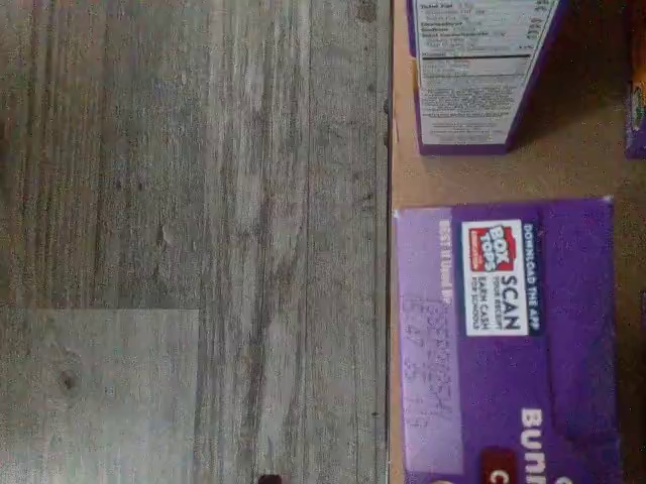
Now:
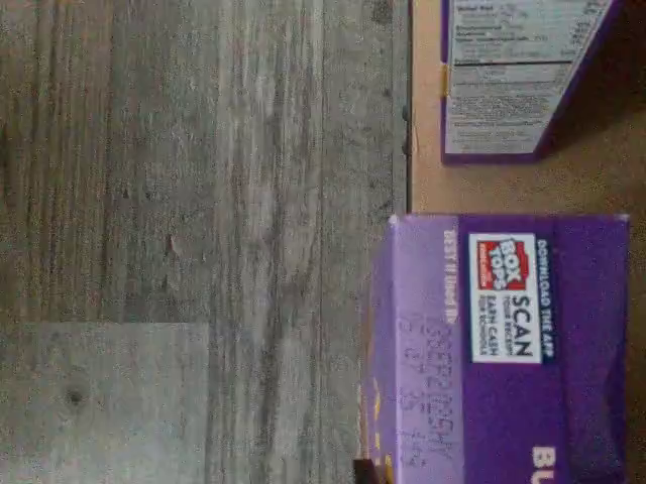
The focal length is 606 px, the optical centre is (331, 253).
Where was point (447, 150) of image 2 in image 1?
[424, 142]
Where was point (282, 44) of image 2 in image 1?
[270, 41]
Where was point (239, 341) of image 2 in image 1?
[228, 327]
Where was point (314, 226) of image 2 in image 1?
[301, 216]
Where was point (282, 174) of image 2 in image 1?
[270, 167]
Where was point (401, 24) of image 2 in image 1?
[384, 23]
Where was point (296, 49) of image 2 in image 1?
[283, 46]
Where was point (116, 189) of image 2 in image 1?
[110, 180]
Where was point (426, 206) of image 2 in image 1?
[406, 196]
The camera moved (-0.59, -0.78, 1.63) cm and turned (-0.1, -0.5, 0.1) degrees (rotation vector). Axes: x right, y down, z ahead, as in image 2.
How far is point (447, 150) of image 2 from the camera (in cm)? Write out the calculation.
Match in image 1: (424, 142)
Lens distortion: small
With the camera's turn undone = (424, 142) rotated by (0.1, 0.5, -0.1) degrees = (429, 141)
Disparity in x = 429 - 447 = -18 px
Pixels from centre = 429 - 331 = 98 px
Depth = (focal length × move right - pixels from centre × move ahead) / disparity = (606 × (-0.59) - 98 × 1.63) / (-18) = (-357.54 - 159.74) / (-18) = -517.28 / (-18) = 28.7 cm
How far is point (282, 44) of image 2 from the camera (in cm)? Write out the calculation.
Match in image 1: (270, 41)
Lens distortion: small
With the camera's turn undone = (270, 41) rotated by (0.1, 0.5, -0.1) degrees = (275, 40)
Disparity in x = 275 - 282 = -7 px, too small to triangulate
Depth ≈ 42.4 cm
